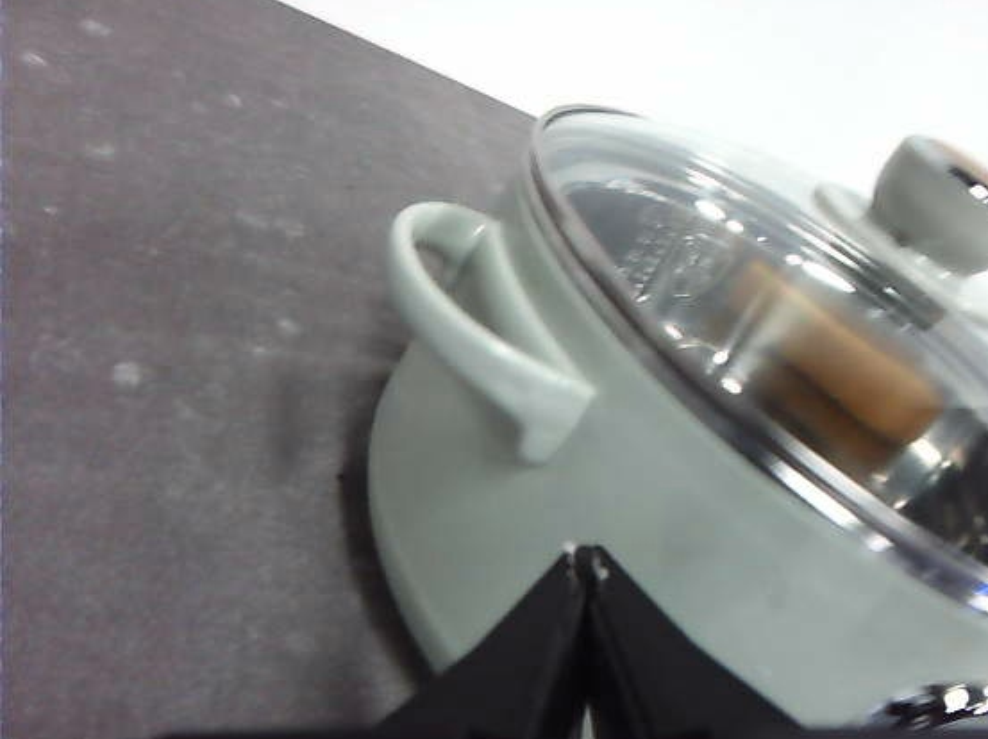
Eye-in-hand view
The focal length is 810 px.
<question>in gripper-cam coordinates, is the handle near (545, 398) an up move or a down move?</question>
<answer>Up</answer>
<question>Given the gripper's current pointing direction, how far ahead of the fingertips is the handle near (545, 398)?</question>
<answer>About 53mm</answer>
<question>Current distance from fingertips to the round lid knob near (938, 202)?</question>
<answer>About 163mm</answer>
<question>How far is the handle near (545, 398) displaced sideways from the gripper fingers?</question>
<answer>9mm left</answer>
